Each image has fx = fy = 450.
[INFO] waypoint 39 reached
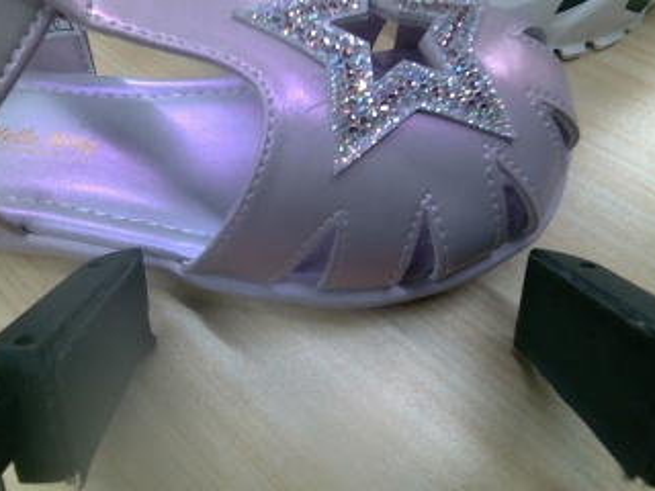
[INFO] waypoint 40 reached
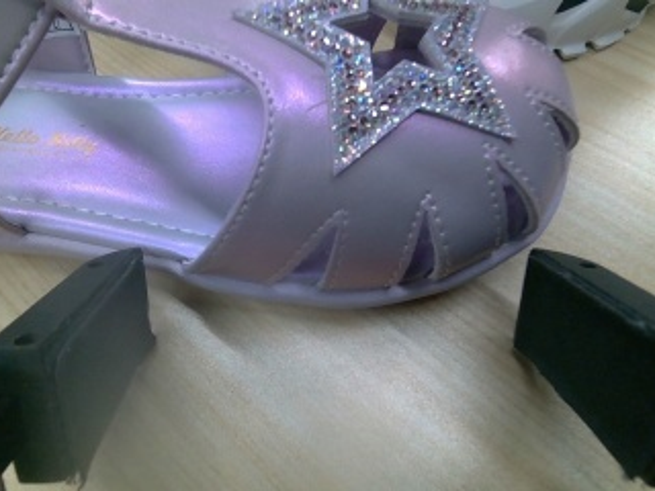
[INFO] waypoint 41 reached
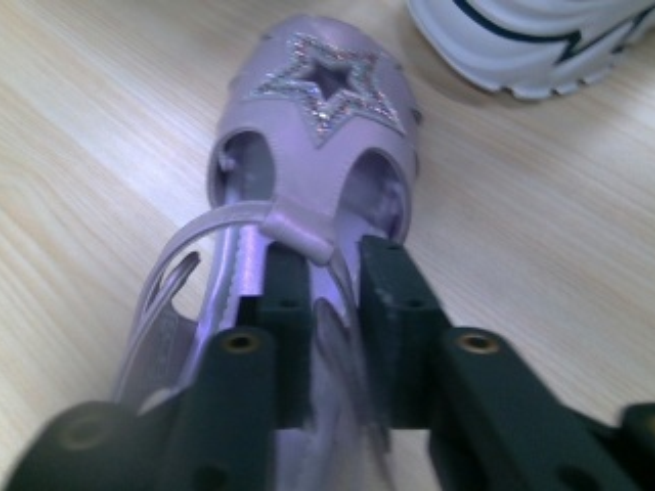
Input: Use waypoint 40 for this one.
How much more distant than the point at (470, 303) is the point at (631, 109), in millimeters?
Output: Taking the point at (470, 303) as the reference, the point at (631, 109) is farther away by 34mm.
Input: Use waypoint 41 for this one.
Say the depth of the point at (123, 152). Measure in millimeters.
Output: The point at (123, 152) lies at roughly 177mm from the camera.
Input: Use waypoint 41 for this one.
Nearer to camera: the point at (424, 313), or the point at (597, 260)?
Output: Checking the point at (424, 313) against the point at (597, 260), the one with less depth is the point at (424, 313).
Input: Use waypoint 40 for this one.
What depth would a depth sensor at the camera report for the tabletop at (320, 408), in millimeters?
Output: The tabletop at (320, 408) sits 94mm from the camera.
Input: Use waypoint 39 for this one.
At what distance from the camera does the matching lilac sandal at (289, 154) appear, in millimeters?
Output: The matching lilac sandal at (289, 154) lies at roughly 74mm from the camera.
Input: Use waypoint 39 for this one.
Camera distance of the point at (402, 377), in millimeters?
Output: The point at (402, 377) appears at a camera distance of 98mm.
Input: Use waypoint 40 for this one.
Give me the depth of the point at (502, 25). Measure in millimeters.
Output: Along the camera's viewing axis, the point at (502, 25) is 92mm out.
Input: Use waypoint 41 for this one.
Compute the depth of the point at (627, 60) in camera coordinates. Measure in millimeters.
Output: The distance from the camera to the point at (627, 60) is 197mm.
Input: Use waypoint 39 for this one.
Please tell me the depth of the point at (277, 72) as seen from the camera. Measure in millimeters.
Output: The depth of the point at (277, 72) is 74mm.
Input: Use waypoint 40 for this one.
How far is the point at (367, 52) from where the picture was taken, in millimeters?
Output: The distance from the camera to the point at (367, 52) is 78mm.
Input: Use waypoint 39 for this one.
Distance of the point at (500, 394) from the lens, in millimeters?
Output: In camera coordinates, the point at (500, 394) has a depth of 98mm.
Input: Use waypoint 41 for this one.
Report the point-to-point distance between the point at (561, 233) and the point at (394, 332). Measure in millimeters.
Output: Measured point to point, the point at (561, 233) and the point at (394, 332) are 118mm apart.
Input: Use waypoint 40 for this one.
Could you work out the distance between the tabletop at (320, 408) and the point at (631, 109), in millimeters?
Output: The tabletop at (320, 408) and the point at (631, 109) are 129mm apart.
